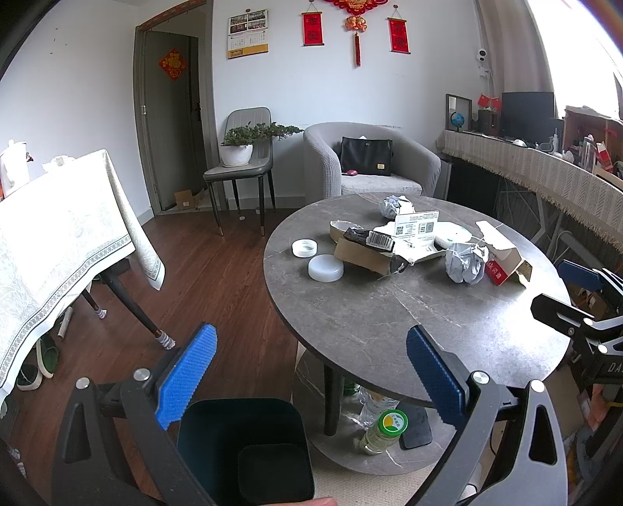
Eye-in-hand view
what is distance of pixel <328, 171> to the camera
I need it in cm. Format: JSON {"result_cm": 101.9}
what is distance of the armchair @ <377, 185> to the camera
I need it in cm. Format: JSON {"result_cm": 114.6}
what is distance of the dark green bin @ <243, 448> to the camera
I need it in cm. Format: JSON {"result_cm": 46.1}
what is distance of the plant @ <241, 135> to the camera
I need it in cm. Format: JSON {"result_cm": 123.5}
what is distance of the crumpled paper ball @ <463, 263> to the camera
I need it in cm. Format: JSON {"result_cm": 22.1}
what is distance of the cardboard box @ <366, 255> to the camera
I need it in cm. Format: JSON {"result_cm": 24.5}
